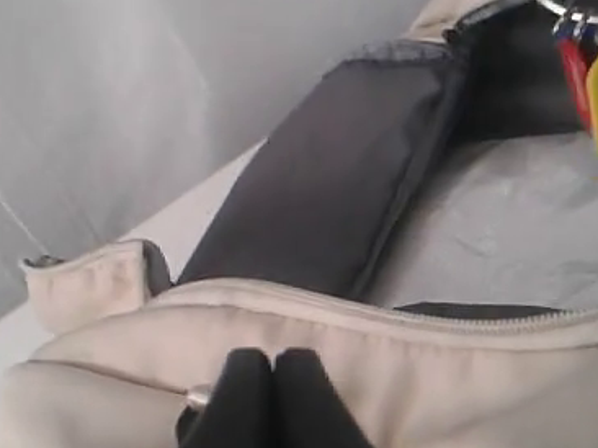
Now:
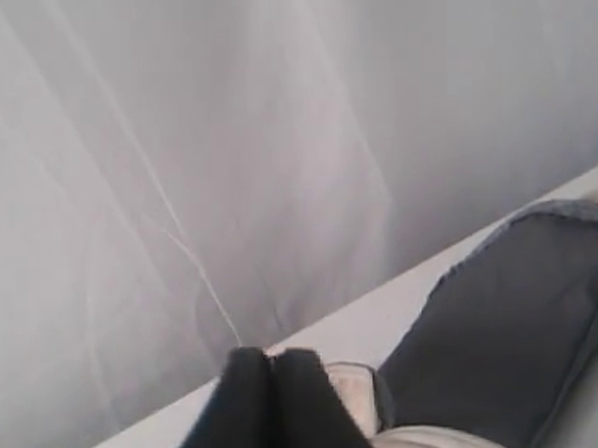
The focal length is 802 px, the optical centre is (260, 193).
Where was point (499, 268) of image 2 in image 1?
[312, 126]
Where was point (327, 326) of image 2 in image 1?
[146, 227]
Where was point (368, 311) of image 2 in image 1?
[192, 210]
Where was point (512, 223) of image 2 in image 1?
[325, 76]
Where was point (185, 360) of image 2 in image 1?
out of view
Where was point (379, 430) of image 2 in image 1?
[149, 303]
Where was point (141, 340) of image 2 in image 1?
out of view
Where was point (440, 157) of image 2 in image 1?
[256, 35]
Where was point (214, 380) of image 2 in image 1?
[28, 311]
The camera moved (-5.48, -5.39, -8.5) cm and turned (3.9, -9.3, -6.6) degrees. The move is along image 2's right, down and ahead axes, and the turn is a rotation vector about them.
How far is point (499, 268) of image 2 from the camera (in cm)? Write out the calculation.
In image 1: (312, 126)
Lens distortion: small
Without the rotation = (312, 126) rotated by (-3.9, 9.3, 6.6) degrees = (449, 194)
Shift in y = 194 − 268 = -74 px
Pixels from centre = 194 − 193 = 1 px
Depth = (focal length × move down − pixels from centre × move ahead) ÷ shift = (802 × (-5.39) − 1 × (-8.5)) ÷ (-74) = (-4322.78 − (-8.5)) ÷ (-74) = -4314.28 ÷ (-74) = 58.3 cm
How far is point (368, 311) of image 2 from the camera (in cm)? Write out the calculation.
In image 1: (192, 210)
Lens distortion: small
Without the rotation = (192, 210) rotated by (-3.9, 9.3, 6.6) degrees = (318, 264)
Shift in x = 318 − 368 = -50 px
Pixels from centre = 318 − 260 = 58 px
Depth = (focal length × move right − pixels from centre × move ahead) ÷ shift = (802 × (-5.48) − 58 × (-8.5)) ÷ (-50) = (-4394.96 − (-493)) ÷ (-50) = -3901.96 ÷ (-50) = 78.0 cm
